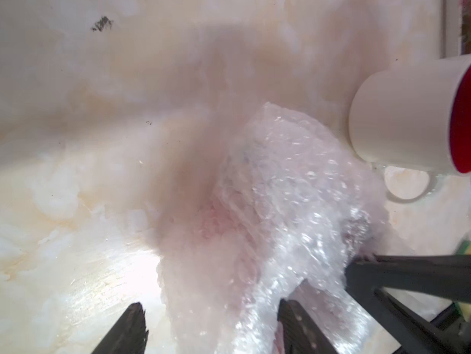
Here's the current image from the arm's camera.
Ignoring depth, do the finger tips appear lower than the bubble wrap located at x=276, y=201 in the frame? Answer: yes
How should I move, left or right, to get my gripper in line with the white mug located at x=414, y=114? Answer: right
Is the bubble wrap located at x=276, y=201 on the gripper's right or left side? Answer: right
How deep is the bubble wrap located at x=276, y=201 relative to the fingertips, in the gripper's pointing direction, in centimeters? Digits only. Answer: 4.6
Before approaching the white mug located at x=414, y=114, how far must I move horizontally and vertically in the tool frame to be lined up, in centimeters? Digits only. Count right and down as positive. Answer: (15.5, -4.1)
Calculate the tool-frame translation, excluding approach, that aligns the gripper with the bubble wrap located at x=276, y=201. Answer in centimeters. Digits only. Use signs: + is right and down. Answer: (3.3, -2.1)
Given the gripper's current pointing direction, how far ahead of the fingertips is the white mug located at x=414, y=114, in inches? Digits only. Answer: 5.1
